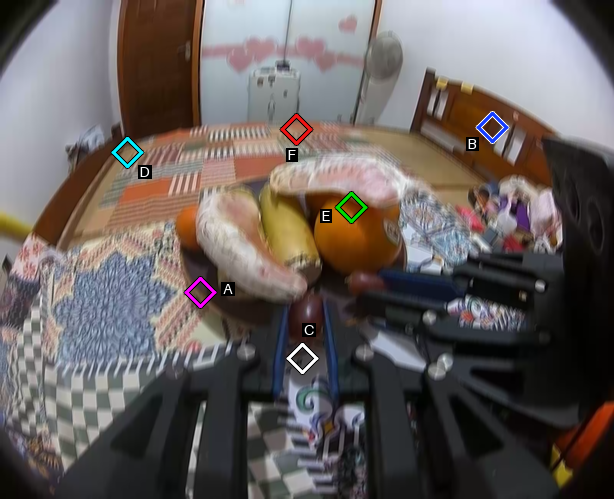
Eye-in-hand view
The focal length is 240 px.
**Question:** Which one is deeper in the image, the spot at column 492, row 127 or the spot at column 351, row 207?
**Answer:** The spot at column 492, row 127

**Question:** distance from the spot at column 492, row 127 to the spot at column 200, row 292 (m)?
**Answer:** 1.481 m

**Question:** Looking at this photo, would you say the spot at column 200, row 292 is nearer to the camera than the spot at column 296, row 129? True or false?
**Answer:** True

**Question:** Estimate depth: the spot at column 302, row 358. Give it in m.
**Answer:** 0.142 m

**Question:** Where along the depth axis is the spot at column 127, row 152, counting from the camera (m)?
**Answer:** 0.788 m

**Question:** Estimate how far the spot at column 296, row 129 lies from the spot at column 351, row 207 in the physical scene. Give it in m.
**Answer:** 1.065 m

